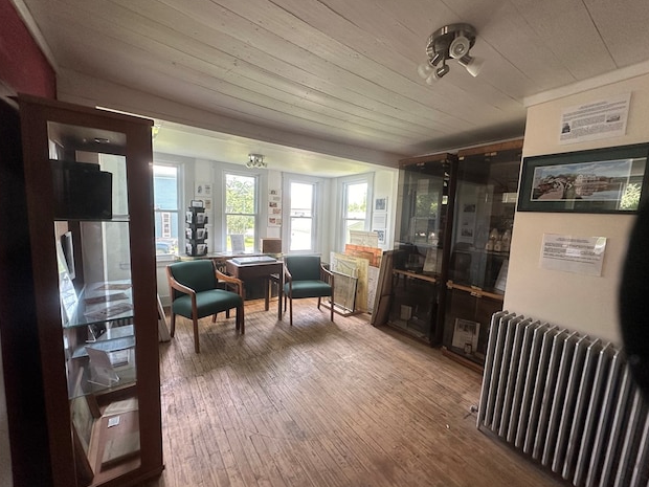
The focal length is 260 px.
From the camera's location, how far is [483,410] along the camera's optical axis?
167cm

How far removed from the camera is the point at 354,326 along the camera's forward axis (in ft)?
10.8

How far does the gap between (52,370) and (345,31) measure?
1826 millimetres

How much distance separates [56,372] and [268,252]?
3365mm

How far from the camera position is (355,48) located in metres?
1.22

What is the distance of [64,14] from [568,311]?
2816mm

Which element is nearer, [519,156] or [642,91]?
[642,91]

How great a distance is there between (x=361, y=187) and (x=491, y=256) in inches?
100

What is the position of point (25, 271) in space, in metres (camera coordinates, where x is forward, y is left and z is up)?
(1.02, 1.16, -0.11)

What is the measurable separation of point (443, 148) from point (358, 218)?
1920 millimetres

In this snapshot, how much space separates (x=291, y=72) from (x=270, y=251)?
323 cm

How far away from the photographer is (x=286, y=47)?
124 cm

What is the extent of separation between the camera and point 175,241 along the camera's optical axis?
3.95m

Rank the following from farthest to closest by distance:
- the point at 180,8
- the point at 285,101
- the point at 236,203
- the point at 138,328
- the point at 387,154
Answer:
the point at 236,203
the point at 387,154
the point at 285,101
the point at 138,328
the point at 180,8

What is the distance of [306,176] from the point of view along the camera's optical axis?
16.2 feet

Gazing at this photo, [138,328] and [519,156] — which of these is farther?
[519,156]

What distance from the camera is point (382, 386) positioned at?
6.86 feet

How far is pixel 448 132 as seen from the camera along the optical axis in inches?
94.7

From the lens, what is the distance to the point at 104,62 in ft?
4.70

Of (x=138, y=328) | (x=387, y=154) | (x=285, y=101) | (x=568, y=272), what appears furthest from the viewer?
(x=387, y=154)

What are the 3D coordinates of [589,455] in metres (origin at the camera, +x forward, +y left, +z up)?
(1.34, -1.37, -1.09)

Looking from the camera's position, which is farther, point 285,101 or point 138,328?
point 285,101

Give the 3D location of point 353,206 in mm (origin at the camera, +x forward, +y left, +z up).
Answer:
(4732, -521, 663)
